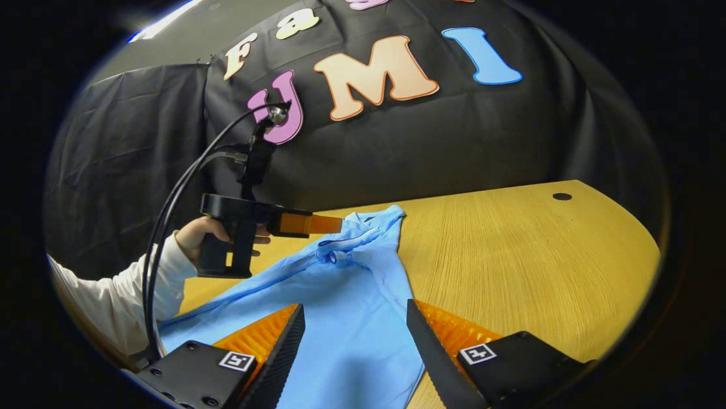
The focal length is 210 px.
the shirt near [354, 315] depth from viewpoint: 219 mm
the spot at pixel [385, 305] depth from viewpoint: 225 mm
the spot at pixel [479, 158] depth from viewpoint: 532 mm
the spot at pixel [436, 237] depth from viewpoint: 367 mm
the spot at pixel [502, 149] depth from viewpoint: 492 mm
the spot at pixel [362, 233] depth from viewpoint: 431 mm
